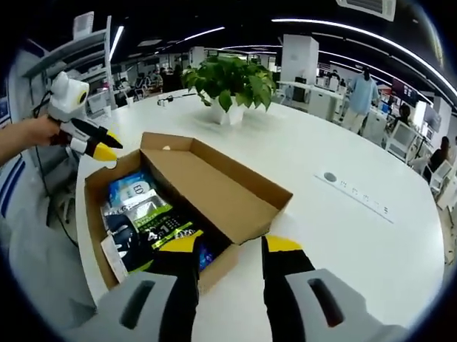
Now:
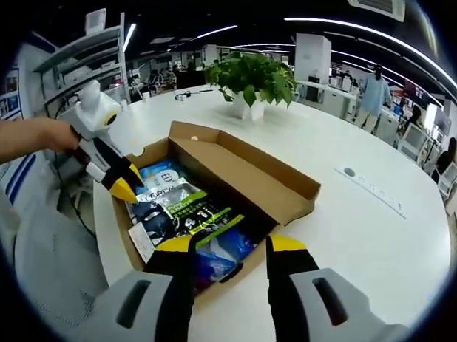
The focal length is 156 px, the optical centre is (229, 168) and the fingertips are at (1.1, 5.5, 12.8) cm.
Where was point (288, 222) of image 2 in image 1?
[244, 241]
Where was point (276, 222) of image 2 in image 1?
[230, 241]
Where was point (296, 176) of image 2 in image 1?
[267, 186]
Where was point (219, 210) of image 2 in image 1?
[180, 225]
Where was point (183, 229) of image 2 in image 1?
[146, 243]
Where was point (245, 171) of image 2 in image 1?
[212, 182]
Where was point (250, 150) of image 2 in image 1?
[221, 159]
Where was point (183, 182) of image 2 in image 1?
[152, 195]
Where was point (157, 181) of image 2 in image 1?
[129, 193]
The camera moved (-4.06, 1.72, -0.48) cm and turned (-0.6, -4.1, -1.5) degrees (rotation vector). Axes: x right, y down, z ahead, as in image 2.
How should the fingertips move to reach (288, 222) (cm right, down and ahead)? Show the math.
In image 1: (244, 241)
Lens distortion: too large to triangulate
Depth by eye ~ 15.6 cm
Right of the camera ~ 6.5 cm
Down from the camera ~ 5.9 cm
Offset = (right, down, depth) - fingertips = (6.5, 5.9, 15.6) - (1.1, 5.5, 12.8) = (5.4, 0.4, 2.8) cm
If I closed now, would that point be between the fingertips? no
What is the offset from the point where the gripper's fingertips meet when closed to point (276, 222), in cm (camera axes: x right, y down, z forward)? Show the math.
In image 1: (230, 241)
Lens distortion: too large to triangulate
Depth by eye ~ 16.0 cm
Right of the camera ~ 5.1 cm
Down from the camera ~ 6.0 cm
Offset = (right, down, depth) - fingertips = (5.1, 6.0, 16.0) - (1.1, 5.5, 12.8) = (4.0, 0.5, 3.2) cm
If I closed now, would that point be between the fingertips? no
